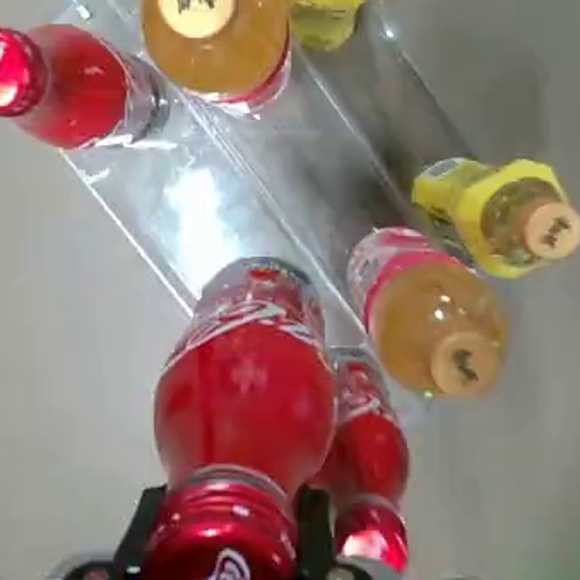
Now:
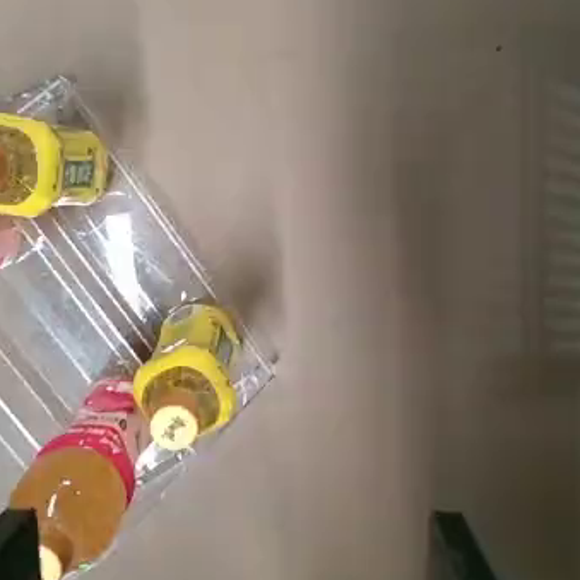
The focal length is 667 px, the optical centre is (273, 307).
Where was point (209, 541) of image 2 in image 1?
[449, 436]
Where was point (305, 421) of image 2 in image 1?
[561, 296]
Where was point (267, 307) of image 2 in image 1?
hidden
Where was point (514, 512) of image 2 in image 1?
out of view
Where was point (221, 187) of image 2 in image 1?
[477, 28]
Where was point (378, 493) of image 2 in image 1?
out of view
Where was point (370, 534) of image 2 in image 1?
out of view
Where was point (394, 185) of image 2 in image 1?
out of view
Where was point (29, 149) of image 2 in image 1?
out of view
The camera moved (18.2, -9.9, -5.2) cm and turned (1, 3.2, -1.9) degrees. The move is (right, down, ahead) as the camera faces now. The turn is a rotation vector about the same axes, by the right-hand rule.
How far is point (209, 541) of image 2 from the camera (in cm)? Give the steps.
Same point in image 1: (449, 436)
Lens distortion: small
With the camera's turn undone = (449, 436) rotated by (-1, -3.2, 1.9) degrees = (406, 451)
Parallax in x = 406 − 209 = 197 px
Pixels from centre = 406 − 273 = 133 px
Depth = (focal length × move right − pixels from centre × move ahead) / parallax = (667 × 18.2 − 133 × (-5.2)) / 197 = (12139.4 − (-691.6)) / 197 = 12831 / 197 = 65.1 cm
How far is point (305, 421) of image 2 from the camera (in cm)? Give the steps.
Same point in image 1: (561, 296)
Lens distortion: small
With the camera's turn undone = (561, 296) rotated by (-1, -3.2, 1.9) degrees = (518, 316)
Parallax in x = 518 − 305 = 213 px
Pixels from centre = 518 − 273 = 245 px
Depth = (focal length × move right − pixels from centre × move ahead) / parallax = (667 × 18.2 − 245 × (-5.2)) / 213 = (12139.4 − (-1274)) / 213 = 13413.4 / 213 = 63.0 cm
